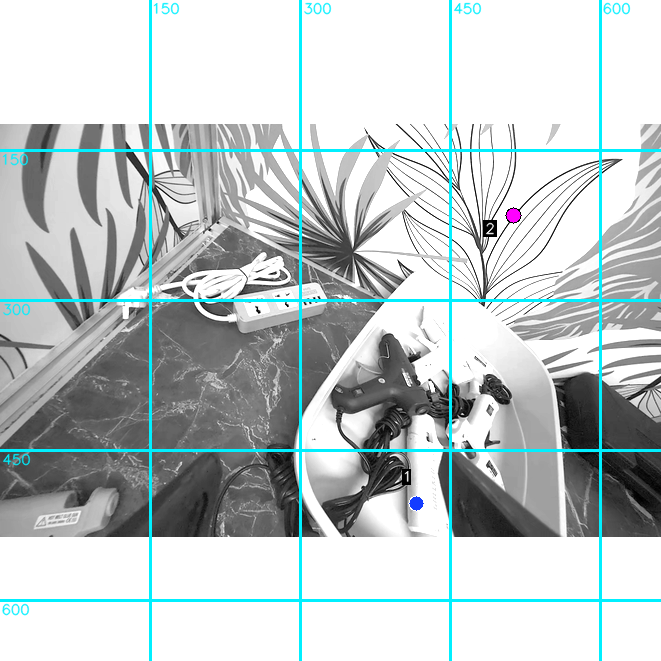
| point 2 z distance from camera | 37.8 cm |
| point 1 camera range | 29.0 cm |
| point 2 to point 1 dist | 43.4 cm |
